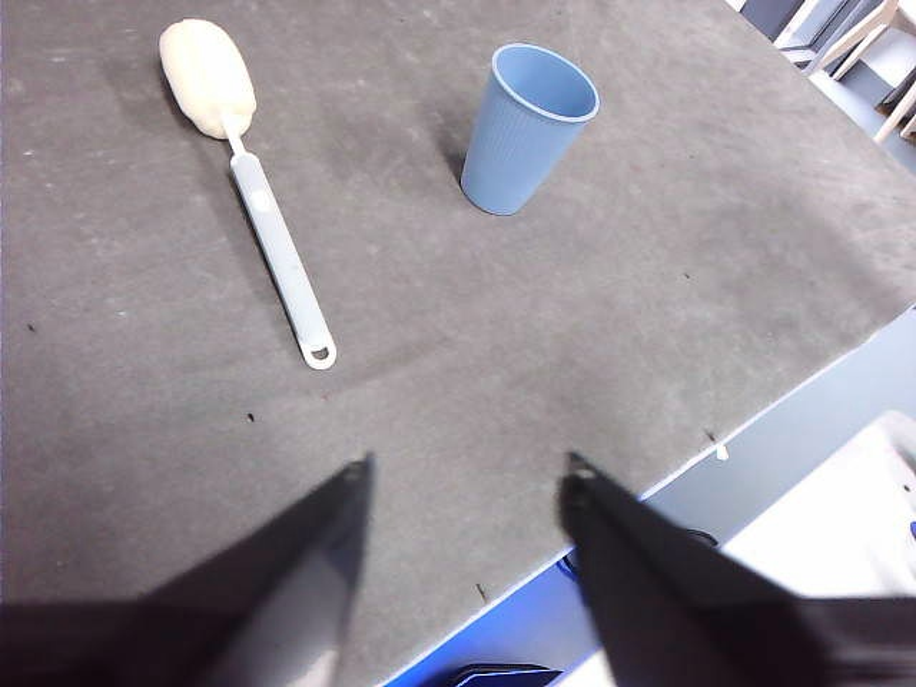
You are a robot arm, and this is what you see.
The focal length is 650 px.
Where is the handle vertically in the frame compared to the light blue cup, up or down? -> Down
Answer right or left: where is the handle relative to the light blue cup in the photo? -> Left
